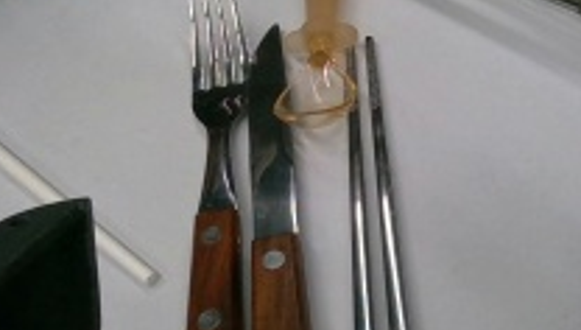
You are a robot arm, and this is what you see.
sensor-to-wooden-handled knife at (x=275, y=205) distance: 17.4 centimeters
distance from the wooden-handled knife at (x=275, y=205) to the wooden-handled fork at (x=213, y=174): 2.6 centimeters
pixel (x=565, y=71) depth value: 19.3 centimeters
depth of the wooden-handled fork at (x=213, y=174): 19.0 centimeters
depth reading for pixel (x=571, y=211): 15.8 centimeters
camera depth of pixel (x=381, y=46): 22.3 centimeters
pixel (x=328, y=247) distance from lens: 16.9 centimeters
